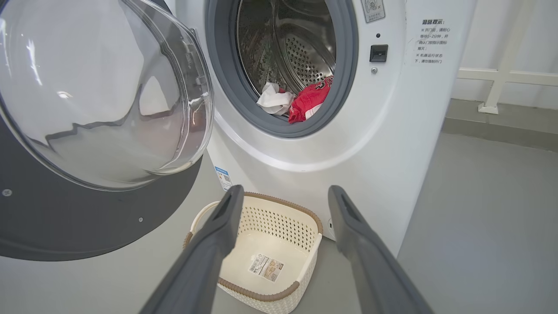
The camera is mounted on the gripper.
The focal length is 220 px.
Operator: For this image, determine the depth of the washing machine at (x=392, y=131). Reply in plain English.
Robot: The image puts the washing machine at (x=392, y=131) at a depth of 29.8 cm.
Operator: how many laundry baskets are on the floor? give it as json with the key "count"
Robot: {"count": 1}
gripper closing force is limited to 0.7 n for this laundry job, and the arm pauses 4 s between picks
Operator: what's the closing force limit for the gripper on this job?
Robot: the gripper's closing force is limited to 0.7 n.
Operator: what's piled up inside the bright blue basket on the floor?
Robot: the basket is cream, and it's empty
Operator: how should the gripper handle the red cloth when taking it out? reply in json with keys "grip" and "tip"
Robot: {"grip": "pinch a loose fold firmly", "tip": "pull it out slowly so it doesn't snag on the door opening"}
Operator: Is the surface at (x=254, y=45) or is the surface at (x=355, y=178) the farther one from the camera? Reply in plain English.
Robot: Depth comparison of the surface at (x=254, y=45) and the surface at (x=355, y=178): the farther is the surface at (x=254, y=45).
